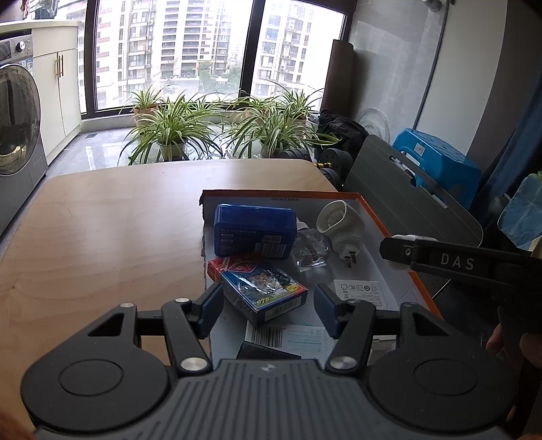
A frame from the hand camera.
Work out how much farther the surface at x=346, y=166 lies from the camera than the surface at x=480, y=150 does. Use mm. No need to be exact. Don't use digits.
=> Four hundred forty-four millimetres.
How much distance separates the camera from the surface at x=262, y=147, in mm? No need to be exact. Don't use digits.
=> One thousand one hundred fifty-two millimetres.
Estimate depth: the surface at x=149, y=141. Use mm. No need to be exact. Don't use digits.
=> One thousand ten millimetres.
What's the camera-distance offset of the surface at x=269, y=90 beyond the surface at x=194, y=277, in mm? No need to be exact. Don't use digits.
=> One thousand four hundred four millimetres.
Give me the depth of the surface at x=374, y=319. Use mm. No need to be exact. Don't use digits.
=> Eighty-three millimetres.
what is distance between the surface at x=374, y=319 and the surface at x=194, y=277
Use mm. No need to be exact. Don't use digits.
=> Two hundred thirteen millimetres.
